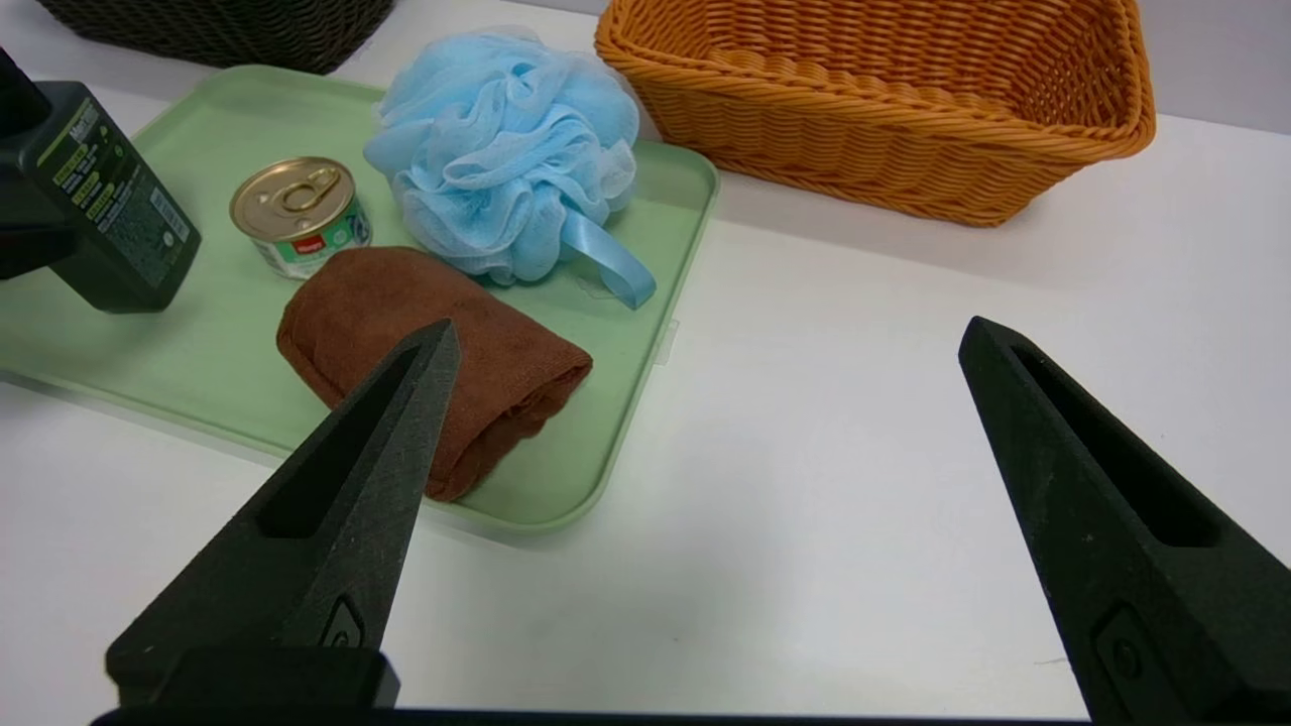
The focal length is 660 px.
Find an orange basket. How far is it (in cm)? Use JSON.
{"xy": [921, 107], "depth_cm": 32.2}
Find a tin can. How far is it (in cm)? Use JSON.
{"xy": [294, 208], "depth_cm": 34.9}
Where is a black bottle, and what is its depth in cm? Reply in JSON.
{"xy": [96, 223], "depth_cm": 30.5}
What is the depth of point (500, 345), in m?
0.277
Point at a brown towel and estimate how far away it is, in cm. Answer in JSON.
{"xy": [383, 290], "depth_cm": 28.7}
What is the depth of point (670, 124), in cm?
39.4
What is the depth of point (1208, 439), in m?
0.314
